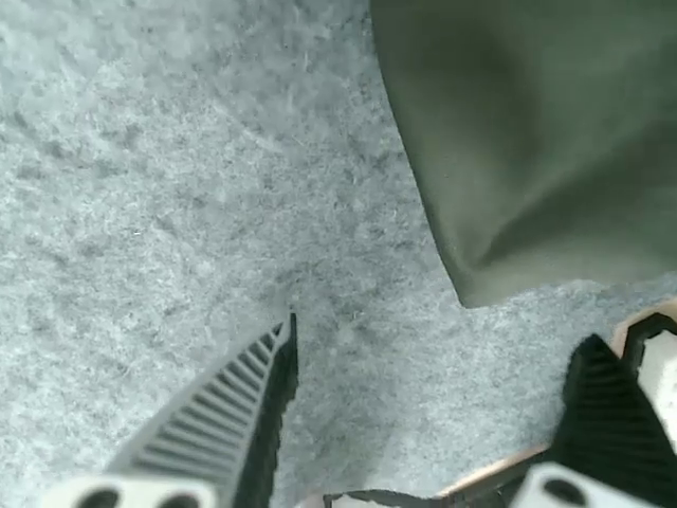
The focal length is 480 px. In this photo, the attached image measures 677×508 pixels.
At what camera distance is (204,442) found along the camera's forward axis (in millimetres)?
86

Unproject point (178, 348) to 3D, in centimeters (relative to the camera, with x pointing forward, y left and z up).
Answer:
(21.1, 6.5, -4.3)

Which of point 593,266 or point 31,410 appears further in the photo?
point 31,410

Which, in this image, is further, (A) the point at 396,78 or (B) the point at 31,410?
(B) the point at 31,410

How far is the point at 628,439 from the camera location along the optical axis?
8.3 cm

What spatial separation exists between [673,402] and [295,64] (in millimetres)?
211

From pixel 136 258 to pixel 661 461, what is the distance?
169 millimetres

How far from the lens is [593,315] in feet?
0.626

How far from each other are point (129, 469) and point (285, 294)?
11.3 cm

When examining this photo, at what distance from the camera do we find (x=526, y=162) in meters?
0.149

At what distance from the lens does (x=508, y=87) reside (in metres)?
0.136

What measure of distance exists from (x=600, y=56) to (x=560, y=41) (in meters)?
0.012

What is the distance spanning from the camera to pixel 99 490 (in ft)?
0.238

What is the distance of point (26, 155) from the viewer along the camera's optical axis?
0.160 meters

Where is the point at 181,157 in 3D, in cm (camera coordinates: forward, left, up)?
(15.7, 4.8, 3.0)

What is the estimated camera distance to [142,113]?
149 mm

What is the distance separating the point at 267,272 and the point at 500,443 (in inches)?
5.56

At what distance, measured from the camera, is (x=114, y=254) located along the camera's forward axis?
18.4 centimetres

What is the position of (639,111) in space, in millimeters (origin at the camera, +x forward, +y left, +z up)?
(137, -88, 39)

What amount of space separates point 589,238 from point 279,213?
0.336ft
